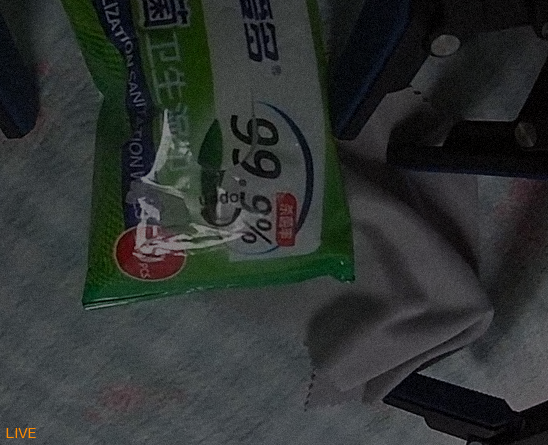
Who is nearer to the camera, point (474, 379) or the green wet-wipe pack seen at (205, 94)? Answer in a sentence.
I'd say the green wet-wipe pack seen at (205, 94).
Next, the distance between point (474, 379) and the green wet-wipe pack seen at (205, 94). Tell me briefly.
~17.5cm
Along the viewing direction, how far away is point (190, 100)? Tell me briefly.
8.4cm.
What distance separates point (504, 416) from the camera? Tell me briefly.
12.0cm or so.
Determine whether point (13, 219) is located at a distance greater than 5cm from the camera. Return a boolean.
true
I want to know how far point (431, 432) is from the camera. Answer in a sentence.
It's about 17.8cm away.
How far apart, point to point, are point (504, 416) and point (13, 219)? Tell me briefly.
roughly 17.4cm
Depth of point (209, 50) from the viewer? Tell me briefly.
Depth: 8.2cm.
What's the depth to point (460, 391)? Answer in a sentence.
It's roughly 14.1cm from the lens.
